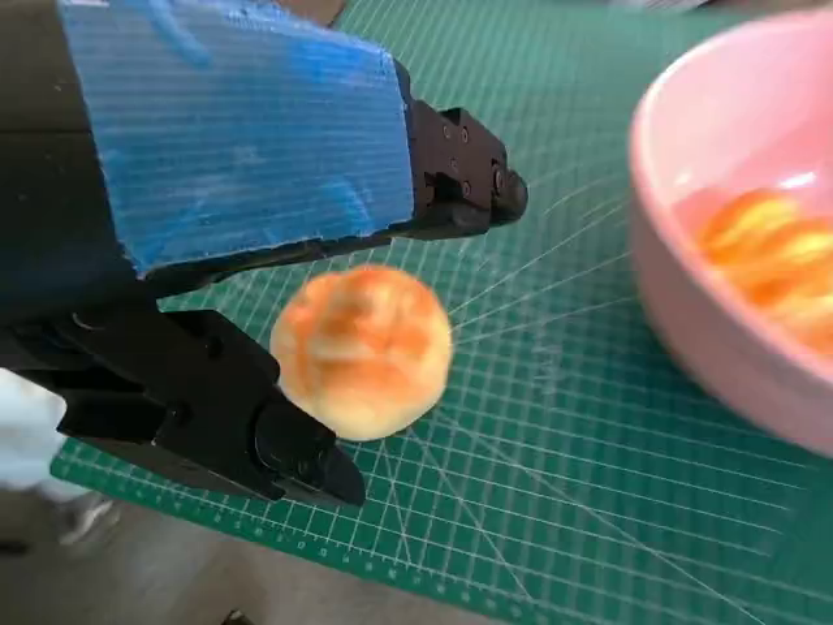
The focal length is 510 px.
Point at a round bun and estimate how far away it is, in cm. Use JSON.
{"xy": [363, 349], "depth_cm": 19.7}
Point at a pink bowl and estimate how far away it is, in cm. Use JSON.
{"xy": [728, 246], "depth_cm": 20.7}
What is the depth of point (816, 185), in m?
0.26
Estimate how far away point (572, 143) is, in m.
0.32
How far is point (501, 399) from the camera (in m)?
0.23
